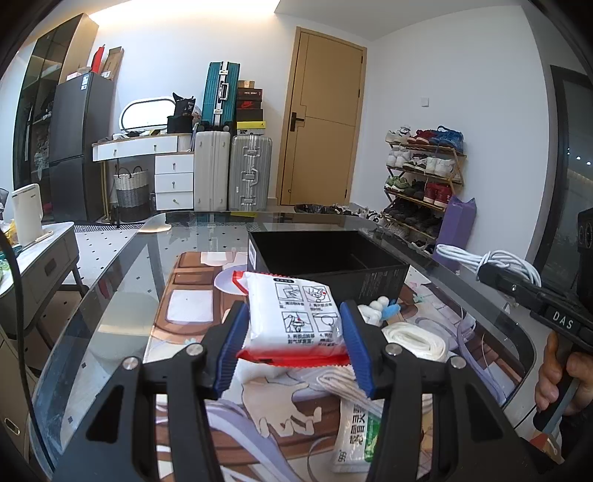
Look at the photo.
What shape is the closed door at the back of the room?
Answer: The door is a tall, upright rectangle.
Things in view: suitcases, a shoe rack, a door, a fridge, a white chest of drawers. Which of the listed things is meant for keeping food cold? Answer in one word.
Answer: Fridge
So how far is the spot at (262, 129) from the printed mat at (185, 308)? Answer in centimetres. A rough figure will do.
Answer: approximately 192 cm
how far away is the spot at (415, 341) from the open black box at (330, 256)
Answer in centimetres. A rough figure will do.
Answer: approximately 19 cm
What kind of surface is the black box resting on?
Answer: It is resting on a glass-topped table with a printed design showing on it.
